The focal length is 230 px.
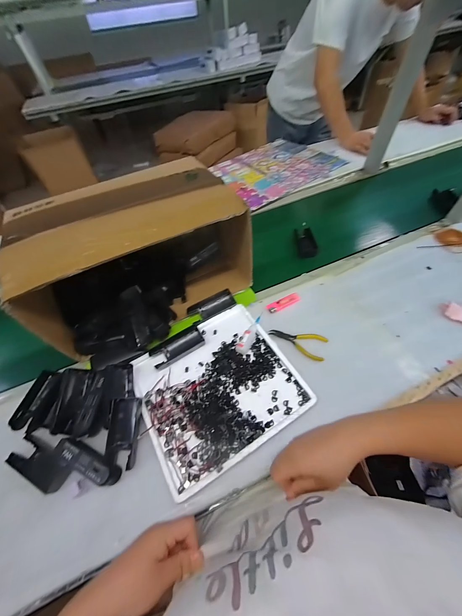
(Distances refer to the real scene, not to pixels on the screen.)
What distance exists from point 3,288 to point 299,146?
3.708ft

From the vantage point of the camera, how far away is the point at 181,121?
175.7 centimetres

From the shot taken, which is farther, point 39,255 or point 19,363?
point 19,363

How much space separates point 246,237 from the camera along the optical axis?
0.47 meters

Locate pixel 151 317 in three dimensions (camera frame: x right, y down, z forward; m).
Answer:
(-0.163, 0.019, 0.479)

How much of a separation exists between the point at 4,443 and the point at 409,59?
125.6cm

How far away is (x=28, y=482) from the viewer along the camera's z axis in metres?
0.37

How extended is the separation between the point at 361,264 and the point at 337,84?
2.687 feet

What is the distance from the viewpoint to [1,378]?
1109 millimetres

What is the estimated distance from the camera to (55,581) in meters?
0.32

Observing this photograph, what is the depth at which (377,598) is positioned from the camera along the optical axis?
158 millimetres

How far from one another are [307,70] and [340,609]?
1474 millimetres

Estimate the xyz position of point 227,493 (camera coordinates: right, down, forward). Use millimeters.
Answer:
(-6, 284, 358)

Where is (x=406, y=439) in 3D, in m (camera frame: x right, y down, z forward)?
(0.207, 0.155, 0.275)

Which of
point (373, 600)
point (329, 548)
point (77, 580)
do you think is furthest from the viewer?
point (77, 580)

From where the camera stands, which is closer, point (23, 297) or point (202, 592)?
point (202, 592)

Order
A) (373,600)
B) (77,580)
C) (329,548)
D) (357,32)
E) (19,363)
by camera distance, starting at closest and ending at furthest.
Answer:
(373,600) < (329,548) < (77,580) < (357,32) < (19,363)

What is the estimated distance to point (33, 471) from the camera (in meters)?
0.38

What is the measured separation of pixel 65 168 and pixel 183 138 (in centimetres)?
103.9

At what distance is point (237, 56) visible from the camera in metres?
1.99

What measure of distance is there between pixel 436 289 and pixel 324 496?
20.54 inches

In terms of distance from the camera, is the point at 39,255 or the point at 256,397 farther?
the point at 256,397

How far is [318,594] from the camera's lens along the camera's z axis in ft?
0.56
